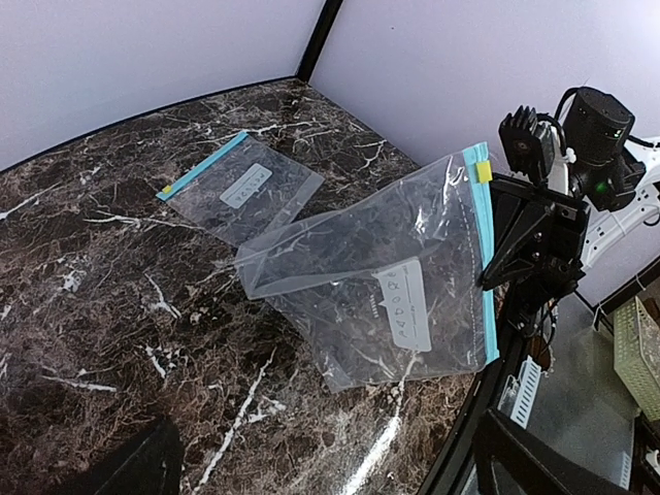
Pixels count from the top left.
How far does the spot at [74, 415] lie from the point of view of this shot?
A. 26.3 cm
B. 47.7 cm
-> A
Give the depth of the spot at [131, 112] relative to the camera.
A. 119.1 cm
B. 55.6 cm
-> B
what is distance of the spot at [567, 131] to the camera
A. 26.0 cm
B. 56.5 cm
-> A
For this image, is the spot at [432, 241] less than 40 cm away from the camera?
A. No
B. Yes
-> B
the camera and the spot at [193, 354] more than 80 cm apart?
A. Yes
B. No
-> B
